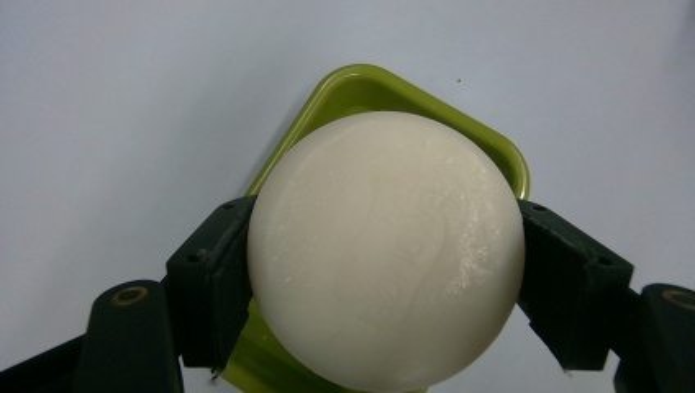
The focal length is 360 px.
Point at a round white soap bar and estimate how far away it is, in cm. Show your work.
Pixel: (387, 231)
Edges: (248, 251), (523, 251)
Apparent size = 523 - 248 = 275 px
Actual size ~ 6.1 cm
Distance = focal length * actual size / apparent size = 360 * 6.1 / 275 = 8.0 cm
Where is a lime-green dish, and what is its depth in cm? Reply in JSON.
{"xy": [361, 89], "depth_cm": 15.2}
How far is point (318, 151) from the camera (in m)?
0.080
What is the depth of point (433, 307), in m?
0.073
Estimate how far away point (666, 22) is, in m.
0.191
